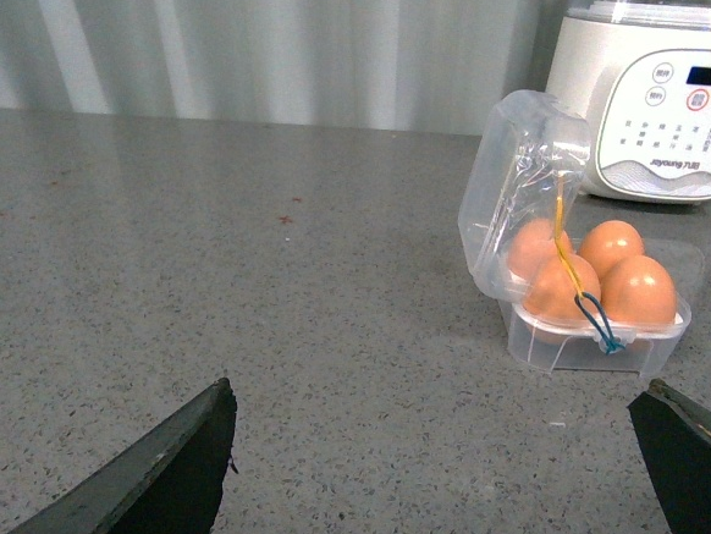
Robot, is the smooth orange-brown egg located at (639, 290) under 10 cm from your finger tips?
no
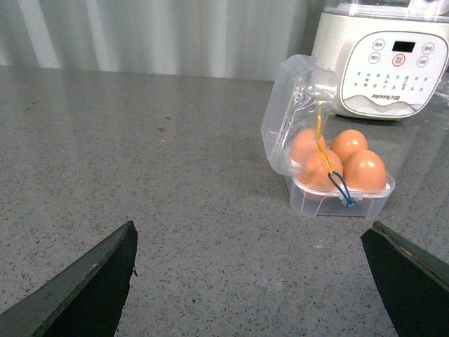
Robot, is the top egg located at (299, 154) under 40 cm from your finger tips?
yes
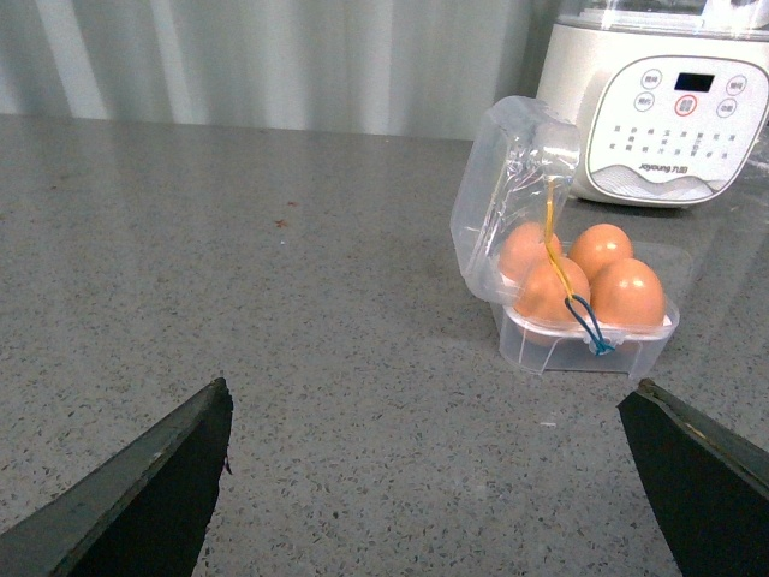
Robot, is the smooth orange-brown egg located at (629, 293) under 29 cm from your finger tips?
yes
